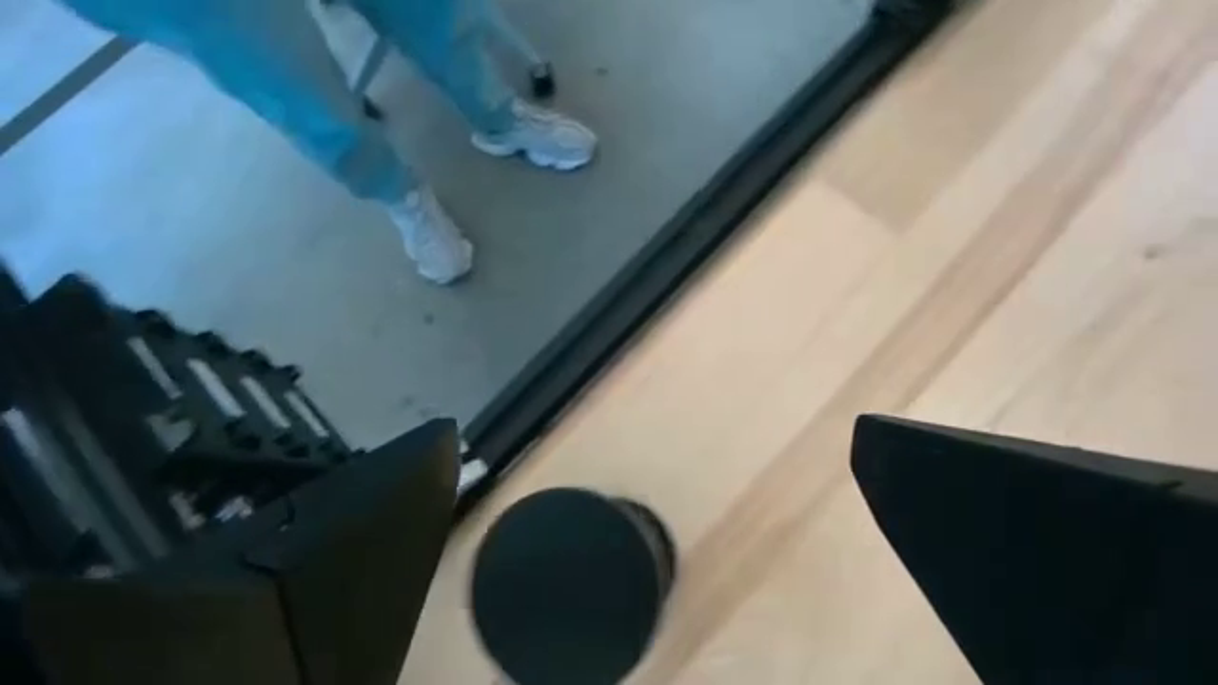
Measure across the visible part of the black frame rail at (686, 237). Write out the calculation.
Physical size ≈ 2.3 cm
Edge pixels: (670, 221), (708, 258)
Size in pixels = √((708 − 670)² + (258 − 221)²) = 53 px
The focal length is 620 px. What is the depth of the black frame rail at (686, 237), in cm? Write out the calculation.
Depth = focal length × physical size ÷ size in pixels = 620 × 2.3 ÷ 53 = 26.9 cm
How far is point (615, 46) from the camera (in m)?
1.309
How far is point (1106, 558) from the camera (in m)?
0.060
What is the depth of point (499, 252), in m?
1.206
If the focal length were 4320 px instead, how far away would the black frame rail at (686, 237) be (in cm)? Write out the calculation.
Depth = focal length × physical size ÷ size in pixels = 4320 × 2.3 ÷ 53 = 187.5 cm
